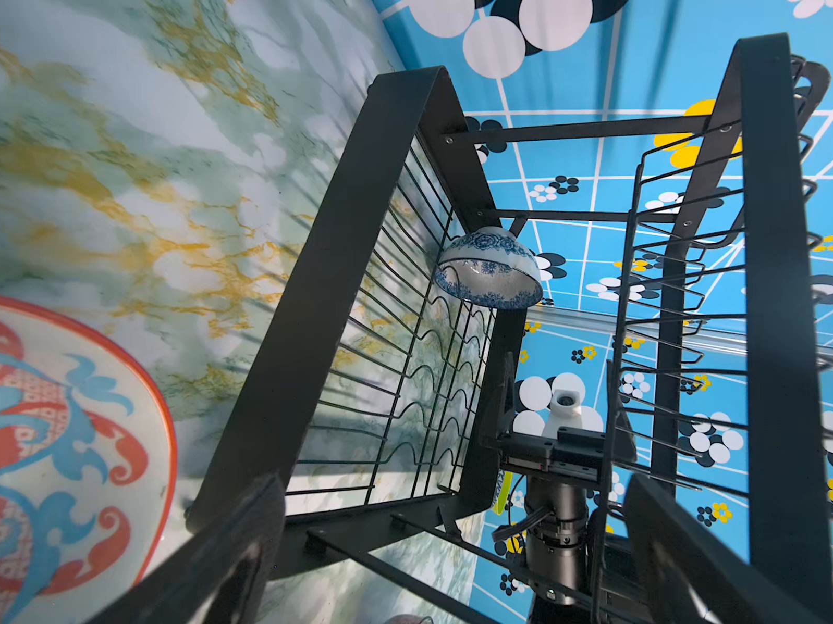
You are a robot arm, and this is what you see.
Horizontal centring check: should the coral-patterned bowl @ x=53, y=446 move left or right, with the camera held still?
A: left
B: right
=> B
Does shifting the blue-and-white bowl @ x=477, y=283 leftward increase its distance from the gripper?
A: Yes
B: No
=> B
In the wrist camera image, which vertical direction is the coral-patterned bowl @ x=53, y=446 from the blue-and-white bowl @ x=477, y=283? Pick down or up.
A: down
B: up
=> A
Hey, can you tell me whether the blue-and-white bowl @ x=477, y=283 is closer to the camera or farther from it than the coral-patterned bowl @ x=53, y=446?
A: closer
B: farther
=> B
